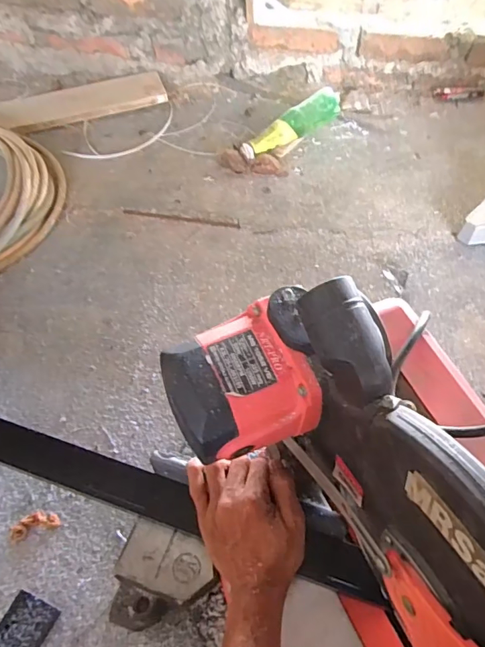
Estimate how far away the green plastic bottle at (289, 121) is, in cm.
92.8
